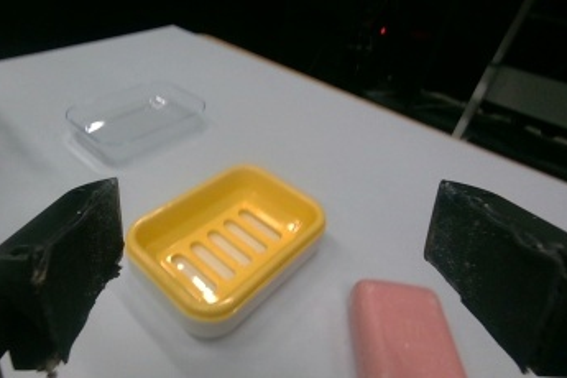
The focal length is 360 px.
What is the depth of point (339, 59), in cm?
180.4
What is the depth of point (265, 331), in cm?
23.0
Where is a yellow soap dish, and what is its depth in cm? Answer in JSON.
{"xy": [217, 247], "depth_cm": 26.8}
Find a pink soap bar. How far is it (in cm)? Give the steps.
Location: (401, 334)
Edge pixels: (352, 328), (447, 328)
Size in the image = 447 − 352 = 95 px
Physical size ≈ 5.4 cm
Distance = focal length × physical size / size in the image = 360 × 5.4 / 95 = 20.5 cm
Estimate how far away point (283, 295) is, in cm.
25.2
